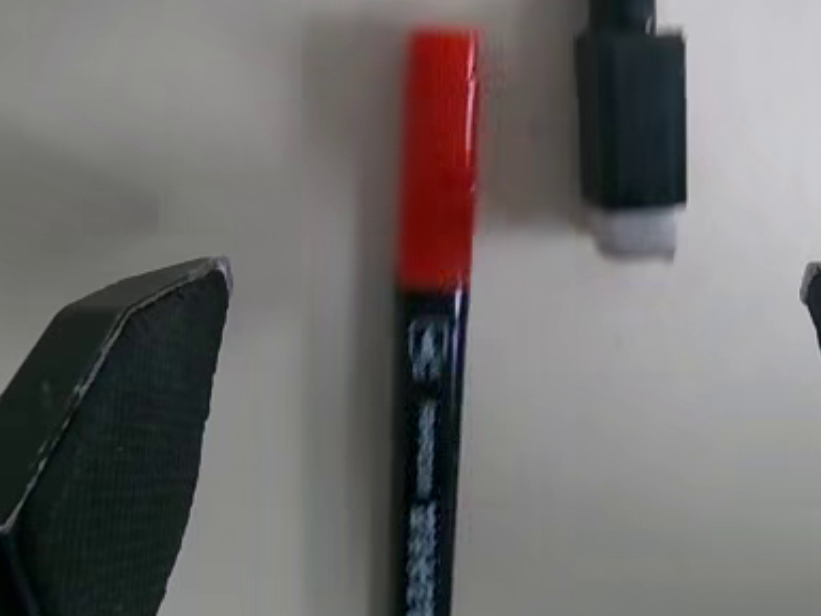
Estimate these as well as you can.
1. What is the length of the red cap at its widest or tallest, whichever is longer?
Around 35 mm, longest side.
